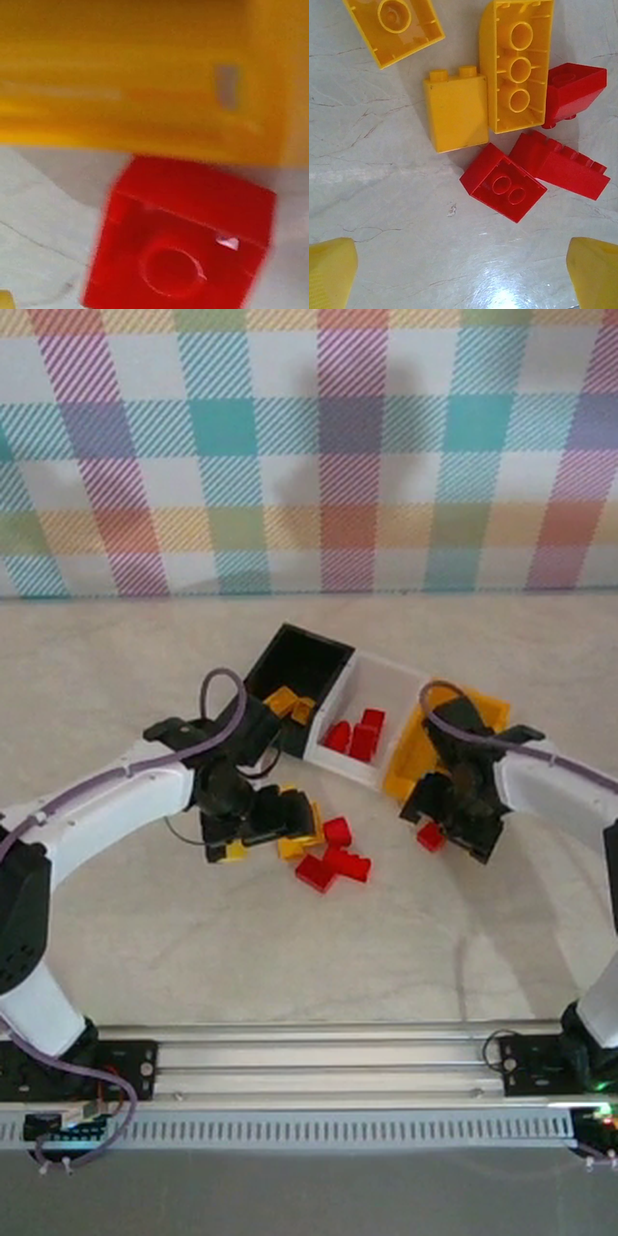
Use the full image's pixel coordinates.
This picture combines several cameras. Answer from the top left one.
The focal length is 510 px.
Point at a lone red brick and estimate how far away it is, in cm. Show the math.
Position in the image: (179, 251)
Edges: (103, 219), (255, 279)
Size in the image = √((255 - 103)² + (279 - 219)²) = 163 px
Physical size ≈ 3.1 cm
Distance = focal length · physical size / size in the image = 510 · 3.1 / 163 = 9.7 cm
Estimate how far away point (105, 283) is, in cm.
10.5
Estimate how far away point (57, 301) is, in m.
0.141
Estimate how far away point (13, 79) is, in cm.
7.0
